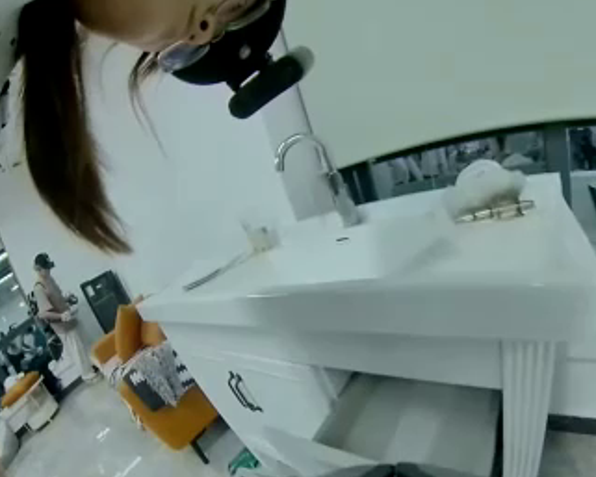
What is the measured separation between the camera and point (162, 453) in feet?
4.33

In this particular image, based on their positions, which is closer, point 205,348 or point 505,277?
point 505,277

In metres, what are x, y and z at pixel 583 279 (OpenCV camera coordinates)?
(0.180, 0.014, 0.119)

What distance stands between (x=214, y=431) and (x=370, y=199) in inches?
55.39

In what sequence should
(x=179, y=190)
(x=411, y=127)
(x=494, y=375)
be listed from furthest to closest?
(x=179, y=190)
(x=411, y=127)
(x=494, y=375)

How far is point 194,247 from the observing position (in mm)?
1555

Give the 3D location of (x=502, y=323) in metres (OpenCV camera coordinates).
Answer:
(0.144, 0.056, 0.158)

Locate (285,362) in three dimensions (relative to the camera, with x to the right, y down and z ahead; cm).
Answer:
(-3.1, 20.8, 46.2)

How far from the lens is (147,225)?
191.3 cm

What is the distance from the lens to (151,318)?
0.76 m

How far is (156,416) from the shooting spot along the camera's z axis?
3.388 feet

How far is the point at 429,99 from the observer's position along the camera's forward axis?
74.0 cm

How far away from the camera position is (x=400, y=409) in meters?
0.39

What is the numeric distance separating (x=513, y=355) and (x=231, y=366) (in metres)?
0.59

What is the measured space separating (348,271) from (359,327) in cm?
10.8

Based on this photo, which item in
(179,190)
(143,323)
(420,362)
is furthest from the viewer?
(143,323)

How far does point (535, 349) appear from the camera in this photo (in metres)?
0.17

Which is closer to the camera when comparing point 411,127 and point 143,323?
point 411,127

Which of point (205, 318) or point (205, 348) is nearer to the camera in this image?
point (205, 318)

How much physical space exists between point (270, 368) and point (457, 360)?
1.201ft

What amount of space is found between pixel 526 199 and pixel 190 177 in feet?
4.24

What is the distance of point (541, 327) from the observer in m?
0.14

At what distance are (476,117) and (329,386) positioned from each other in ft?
2.50
